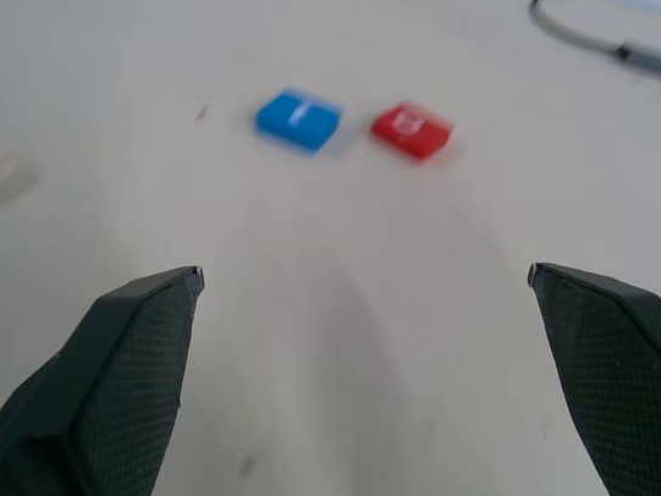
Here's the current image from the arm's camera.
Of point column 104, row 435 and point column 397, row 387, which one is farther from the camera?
point column 397, row 387

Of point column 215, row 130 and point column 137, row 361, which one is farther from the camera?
point column 215, row 130

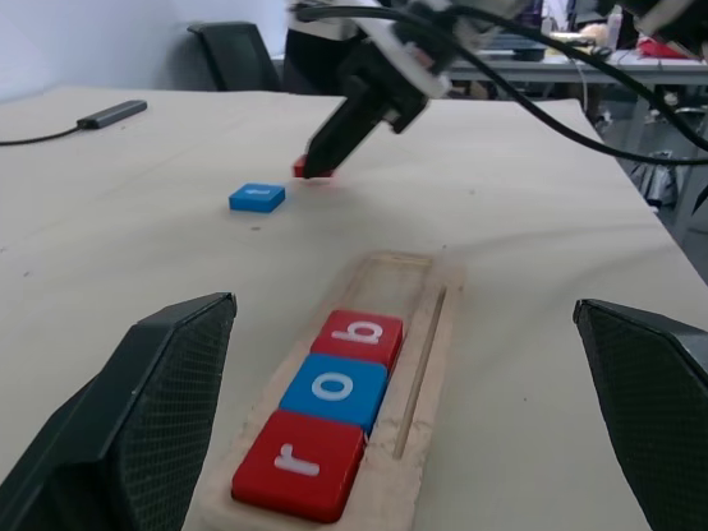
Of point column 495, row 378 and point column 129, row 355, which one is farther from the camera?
point column 495, row 378

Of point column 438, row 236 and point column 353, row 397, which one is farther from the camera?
point column 438, row 236

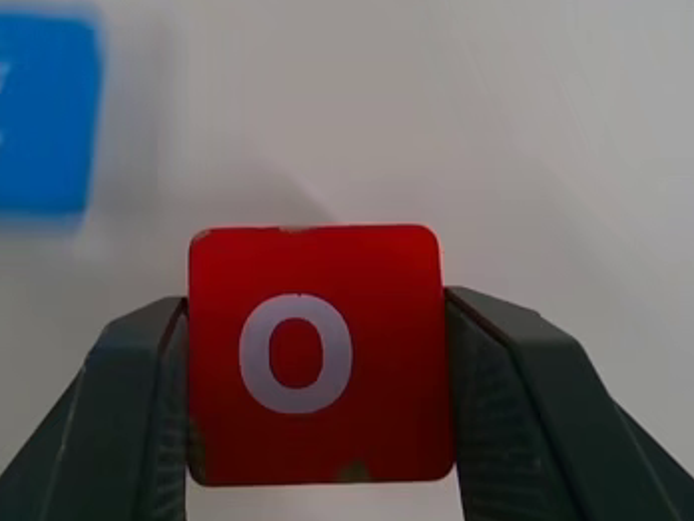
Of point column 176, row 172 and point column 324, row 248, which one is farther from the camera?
point column 176, row 172

